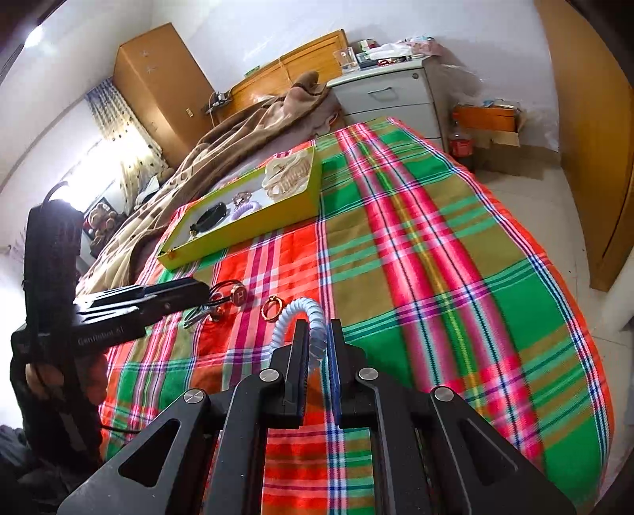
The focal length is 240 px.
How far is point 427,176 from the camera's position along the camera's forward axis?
232mm

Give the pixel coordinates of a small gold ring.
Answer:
[271, 307]

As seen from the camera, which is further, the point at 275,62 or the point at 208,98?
the point at 208,98

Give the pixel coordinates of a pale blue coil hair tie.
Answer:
(295, 313)

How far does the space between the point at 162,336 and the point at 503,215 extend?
15.13 inches

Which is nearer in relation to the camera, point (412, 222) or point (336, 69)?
point (412, 222)

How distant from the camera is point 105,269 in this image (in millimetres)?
723

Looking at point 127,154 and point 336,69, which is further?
point 127,154

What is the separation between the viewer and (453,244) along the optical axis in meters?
0.167

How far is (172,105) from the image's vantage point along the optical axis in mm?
1518

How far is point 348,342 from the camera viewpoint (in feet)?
0.504

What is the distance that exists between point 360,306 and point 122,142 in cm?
294.8

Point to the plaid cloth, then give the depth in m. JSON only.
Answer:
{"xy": [416, 246], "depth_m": 0.183}

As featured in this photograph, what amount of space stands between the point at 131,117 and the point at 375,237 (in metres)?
2.975

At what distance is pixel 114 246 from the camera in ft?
3.547

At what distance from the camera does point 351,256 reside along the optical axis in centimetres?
20.7

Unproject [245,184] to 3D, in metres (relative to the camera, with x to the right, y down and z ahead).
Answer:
(-0.123, -0.143, 0.401)

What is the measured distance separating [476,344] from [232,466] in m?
0.136

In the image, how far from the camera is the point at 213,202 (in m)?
0.429

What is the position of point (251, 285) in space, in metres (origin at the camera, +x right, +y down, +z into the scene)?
(-0.064, 0.019, 0.239)
